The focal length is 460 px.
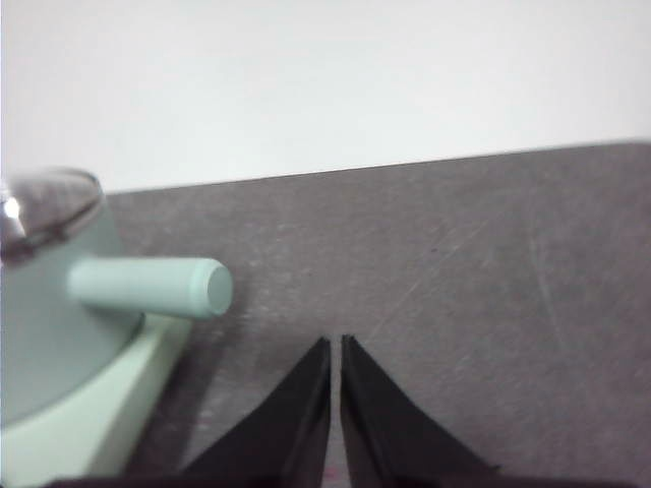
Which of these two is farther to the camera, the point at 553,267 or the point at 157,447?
the point at 553,267

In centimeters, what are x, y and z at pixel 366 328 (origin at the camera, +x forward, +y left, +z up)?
(36.4, -2.6, -6.9)

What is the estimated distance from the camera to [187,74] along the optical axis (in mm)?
681

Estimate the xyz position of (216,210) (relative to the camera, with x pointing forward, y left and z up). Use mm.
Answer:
(636, 163, 44)

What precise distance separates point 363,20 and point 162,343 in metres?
0.532

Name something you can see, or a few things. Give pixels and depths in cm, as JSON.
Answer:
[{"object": "grey table", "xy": [488, 264], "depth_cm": 42.8}]

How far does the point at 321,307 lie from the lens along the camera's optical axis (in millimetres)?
398

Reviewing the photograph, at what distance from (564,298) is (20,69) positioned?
2.553 ft

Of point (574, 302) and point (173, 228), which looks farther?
point (173, 228)

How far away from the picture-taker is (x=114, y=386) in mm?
259

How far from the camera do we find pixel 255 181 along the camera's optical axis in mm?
731

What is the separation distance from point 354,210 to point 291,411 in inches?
19.75

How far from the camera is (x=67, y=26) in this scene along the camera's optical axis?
65.3cm

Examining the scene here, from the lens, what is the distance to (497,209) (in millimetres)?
530

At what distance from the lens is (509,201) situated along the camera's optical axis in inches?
21.54

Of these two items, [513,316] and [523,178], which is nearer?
[513,316]

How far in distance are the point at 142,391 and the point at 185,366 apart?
0.083m

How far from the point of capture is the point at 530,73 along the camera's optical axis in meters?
0.663
